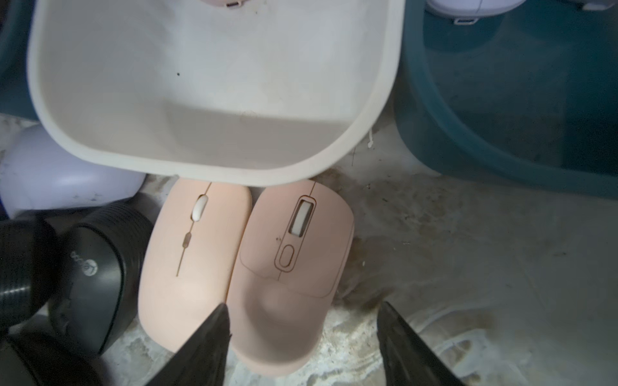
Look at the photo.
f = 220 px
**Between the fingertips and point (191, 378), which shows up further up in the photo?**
the fingertips

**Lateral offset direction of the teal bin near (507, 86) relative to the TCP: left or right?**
right

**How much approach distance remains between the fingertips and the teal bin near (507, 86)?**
2.9 inches

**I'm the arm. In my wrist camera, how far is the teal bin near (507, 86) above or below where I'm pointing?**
3.3 inches up

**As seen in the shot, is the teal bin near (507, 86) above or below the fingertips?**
above

